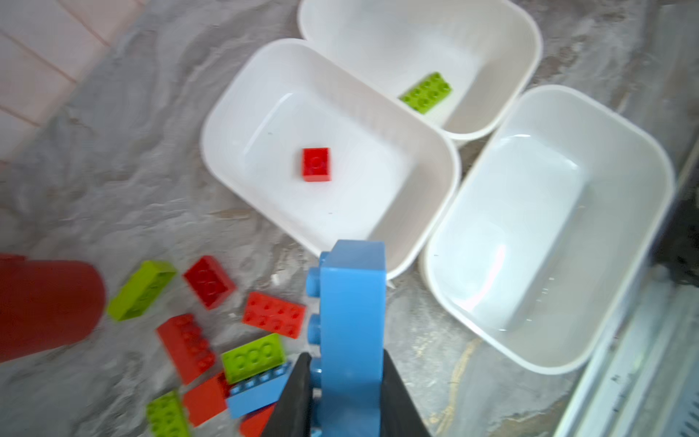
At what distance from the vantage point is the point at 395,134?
28.4cm

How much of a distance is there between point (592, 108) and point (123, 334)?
559 mm

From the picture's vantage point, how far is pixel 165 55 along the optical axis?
0.34 metres

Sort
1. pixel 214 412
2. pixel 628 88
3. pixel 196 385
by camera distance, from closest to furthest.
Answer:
pixel 214 412
pixel 196 385
pixel 628 88

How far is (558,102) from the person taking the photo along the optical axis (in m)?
0.25

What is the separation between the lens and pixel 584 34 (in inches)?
12.88

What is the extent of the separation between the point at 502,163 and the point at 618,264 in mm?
142

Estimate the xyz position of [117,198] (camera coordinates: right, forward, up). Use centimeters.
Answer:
(-28.6, 31.1, 3.3)

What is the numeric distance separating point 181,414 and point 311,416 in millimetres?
278

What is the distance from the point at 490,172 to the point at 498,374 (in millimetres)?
217

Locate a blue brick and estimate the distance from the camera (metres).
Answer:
[351, 302], 0.071 metres

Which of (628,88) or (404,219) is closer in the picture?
(404,219)

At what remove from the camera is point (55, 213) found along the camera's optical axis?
310mm

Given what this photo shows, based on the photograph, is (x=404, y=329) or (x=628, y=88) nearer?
(x=404, y=329)

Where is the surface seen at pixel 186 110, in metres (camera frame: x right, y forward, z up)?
(-0.208, 0.326, 0.144)

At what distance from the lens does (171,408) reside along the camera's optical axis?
26.4cm

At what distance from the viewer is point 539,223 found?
289 mm

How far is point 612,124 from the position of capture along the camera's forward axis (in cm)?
24.4
